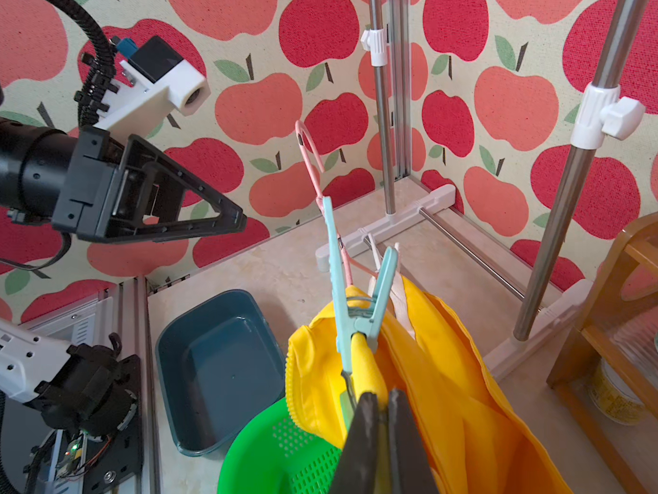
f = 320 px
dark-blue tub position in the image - 215,363
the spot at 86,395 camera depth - 48.9 cm
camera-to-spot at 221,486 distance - 40.1 cm
